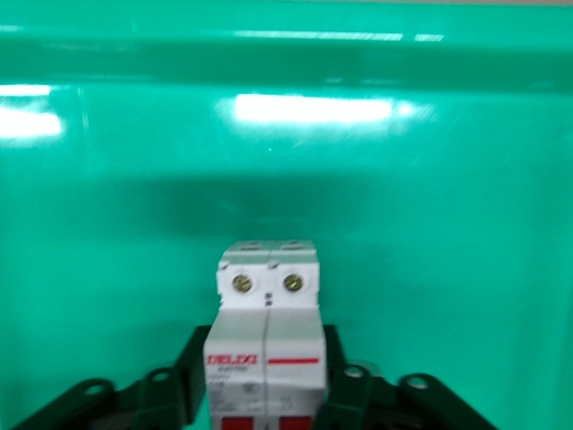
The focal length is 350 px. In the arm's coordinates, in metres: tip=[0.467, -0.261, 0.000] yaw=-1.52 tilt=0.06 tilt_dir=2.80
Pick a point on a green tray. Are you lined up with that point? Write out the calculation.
Green tray: at (108, 225)
Spot straight below the gripper: (266, 336)
Error right in the picture ≈ -0.072 m
Error up in the picture ≈ 0.056 m
Picture right, in the arm's axes = (cos(yaw), sin(yaw)) = (cos(-1.52), sin(-1.52)) = (0.051, -0.999)
Picture up, in the arm's axes = (-sin(yaw), cos(yaw)) = (0.999, 0.051)
Move = error right × picture right + error up × picture up = -0.072 × (0.051, -0.999) + 0.056 × (0.999, 0.051) = (0.052, 0.075) m
Target = tip + move = (0.467, -0.261) + (0.052, 0.075) = (0.519, -0.186) m
Distance to move = √(0.052² + 0.075²) = 0.091 m
Lined up (within 0.02 m)? 0.091 ≥ 0.02, so no
